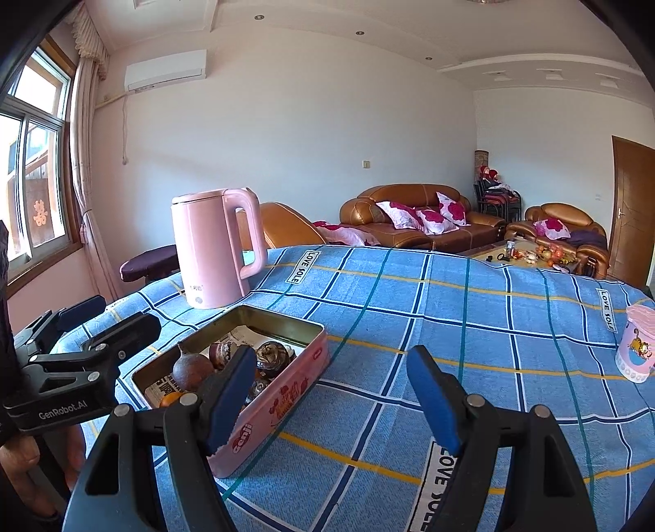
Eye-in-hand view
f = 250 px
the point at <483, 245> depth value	253.6 centimetres
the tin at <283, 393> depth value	21.6 centimetres
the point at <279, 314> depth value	32.0 centimetres
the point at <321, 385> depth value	25.9 centimetres
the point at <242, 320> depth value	35.8 centimetres
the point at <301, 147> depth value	223.8 centimetres
